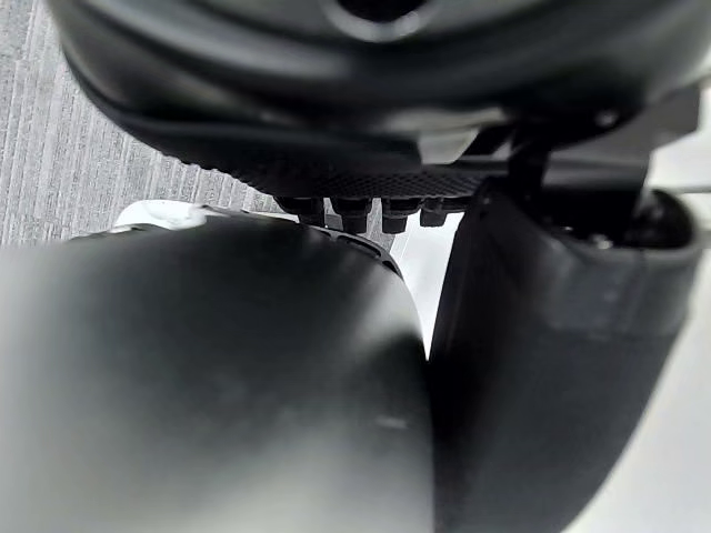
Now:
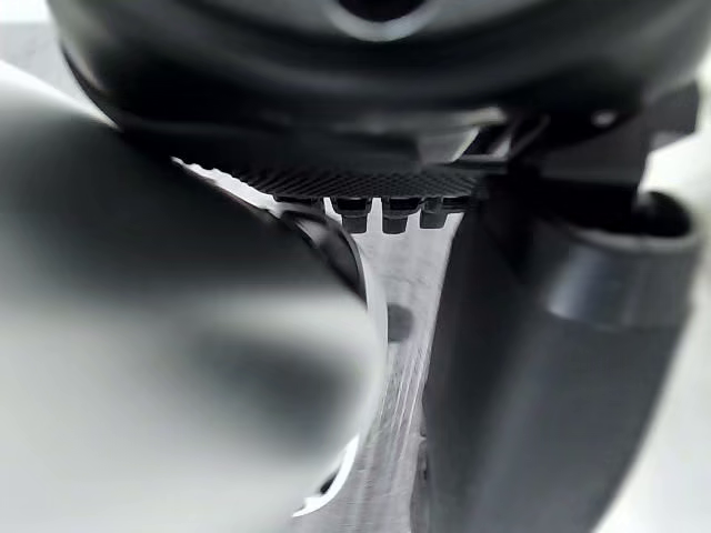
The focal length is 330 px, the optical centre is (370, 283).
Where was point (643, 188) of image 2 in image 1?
on the gripper
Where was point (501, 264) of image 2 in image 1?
on the gripper
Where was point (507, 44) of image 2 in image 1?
on the gripper
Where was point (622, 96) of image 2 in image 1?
on the gripper
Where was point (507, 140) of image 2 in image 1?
on the gripper
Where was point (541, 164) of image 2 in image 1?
on the gripper
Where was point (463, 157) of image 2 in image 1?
on the gripper
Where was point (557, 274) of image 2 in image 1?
on the gripper
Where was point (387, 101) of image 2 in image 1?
on the gripper
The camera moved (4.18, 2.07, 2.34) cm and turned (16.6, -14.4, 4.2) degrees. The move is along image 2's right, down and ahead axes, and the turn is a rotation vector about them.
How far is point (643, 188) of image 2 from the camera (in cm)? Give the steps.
Match in image 1: it moves with the camera, so can't triangulate
Depth by eye ~ 4.0 cm
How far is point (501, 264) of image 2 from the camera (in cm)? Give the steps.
Match in image 1: it moves with the camera, so can't triangulate
Depth by eye ~ 4.7 cm
